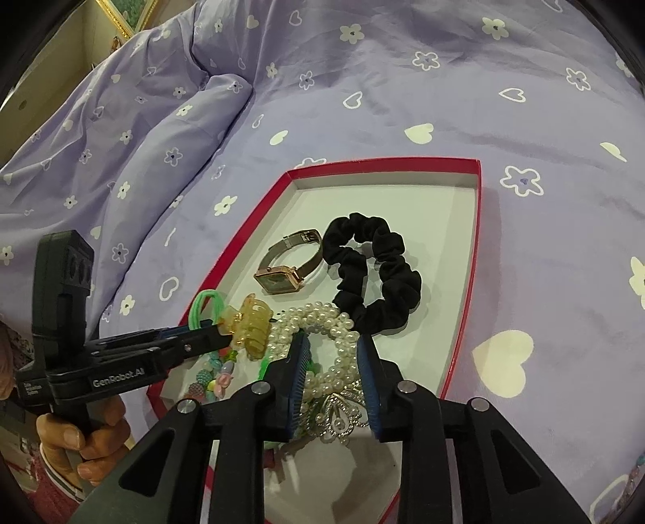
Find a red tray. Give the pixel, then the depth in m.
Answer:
(383, 165), 0.213 m

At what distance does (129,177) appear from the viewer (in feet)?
1.324

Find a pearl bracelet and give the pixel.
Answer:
(322, 322)

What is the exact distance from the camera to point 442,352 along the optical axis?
0.403ft

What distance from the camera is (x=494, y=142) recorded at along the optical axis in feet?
0.604

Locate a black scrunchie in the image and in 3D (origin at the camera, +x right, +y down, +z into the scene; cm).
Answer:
(395, 282), at (4.0, 0.4, 14.2)

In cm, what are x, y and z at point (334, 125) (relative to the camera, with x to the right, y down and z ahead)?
(1.0, -22.3, 31.9)

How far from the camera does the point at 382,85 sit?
283 millimetres

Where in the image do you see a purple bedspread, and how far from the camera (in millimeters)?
[363, 100], 304 millimeters

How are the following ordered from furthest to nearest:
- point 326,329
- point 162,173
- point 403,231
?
point 162,173 → point 403,231 → point 326,329

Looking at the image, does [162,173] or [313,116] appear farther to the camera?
[162,173]

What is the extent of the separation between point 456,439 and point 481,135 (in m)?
0.273

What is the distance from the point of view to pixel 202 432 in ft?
0.200

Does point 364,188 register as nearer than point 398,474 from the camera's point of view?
No

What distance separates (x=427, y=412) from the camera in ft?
0.212

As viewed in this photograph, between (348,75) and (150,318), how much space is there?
19.31 inches

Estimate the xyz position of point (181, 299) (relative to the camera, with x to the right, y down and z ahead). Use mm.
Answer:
(-179, 28, 265)

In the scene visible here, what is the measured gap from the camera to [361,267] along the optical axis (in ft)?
0.533

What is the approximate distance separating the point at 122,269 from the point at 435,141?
0.616 meters

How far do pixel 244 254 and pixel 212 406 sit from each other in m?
0.190

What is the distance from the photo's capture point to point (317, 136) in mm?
325
